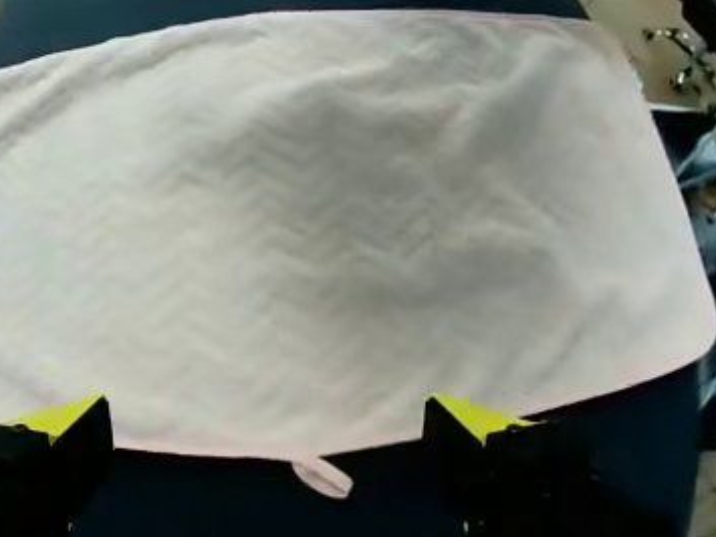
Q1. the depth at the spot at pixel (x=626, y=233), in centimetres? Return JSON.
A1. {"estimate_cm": 29.3}

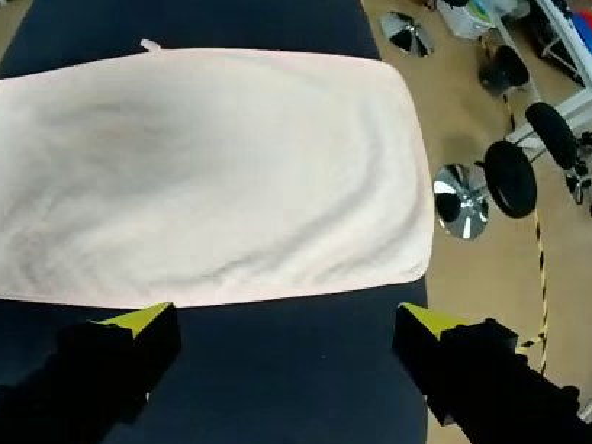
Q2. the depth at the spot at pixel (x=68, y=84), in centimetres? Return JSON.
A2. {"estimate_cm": 31.8}

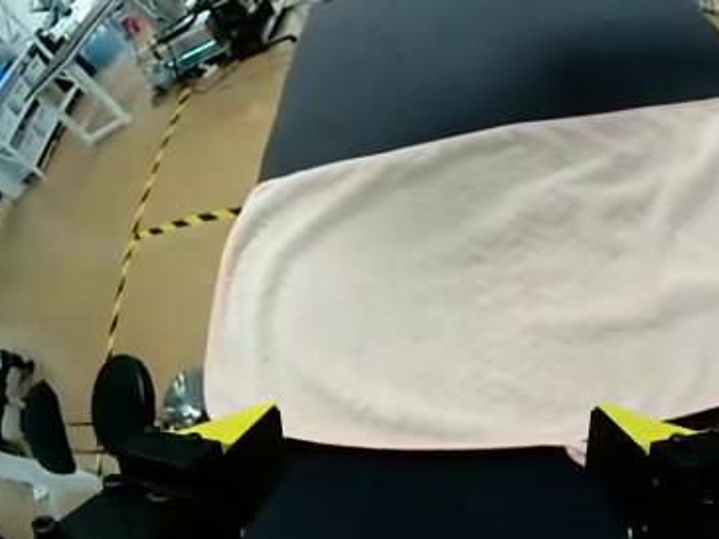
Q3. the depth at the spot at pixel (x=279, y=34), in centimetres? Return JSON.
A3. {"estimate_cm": 205.0}

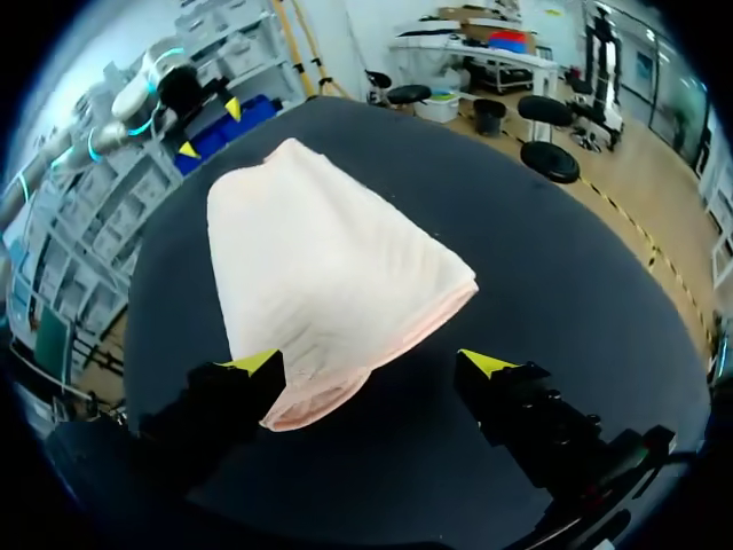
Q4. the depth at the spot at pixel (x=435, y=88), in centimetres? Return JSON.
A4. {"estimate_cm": 186.9}

